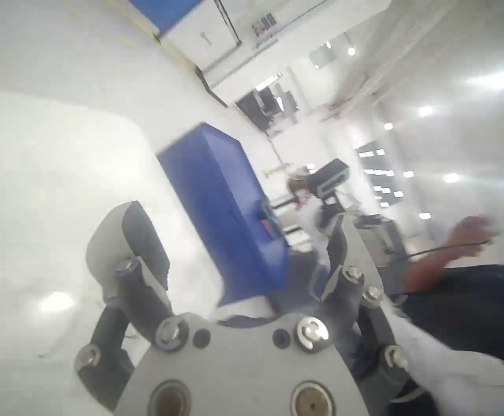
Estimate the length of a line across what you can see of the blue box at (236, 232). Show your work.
Physical span: about 63.6 cm
Edge pixels: (193, 129), (262, 295)
Span in pixels = sqrt((262 - 193)^2 + (295 - 129)^2) = 180 px
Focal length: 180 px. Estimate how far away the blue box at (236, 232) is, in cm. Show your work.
Distance from the camera = focal length * physical span / span in pixels = 180 * 63.6 / 180 = 63.6 cm
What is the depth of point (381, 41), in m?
3.49
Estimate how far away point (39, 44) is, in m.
0.98
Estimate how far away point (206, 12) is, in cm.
231.3
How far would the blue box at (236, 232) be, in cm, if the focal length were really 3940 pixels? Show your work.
Distance from the camera = focal length * physical span / span in pixels = 3940 * 63.6 / 180 = 1392.1 cm
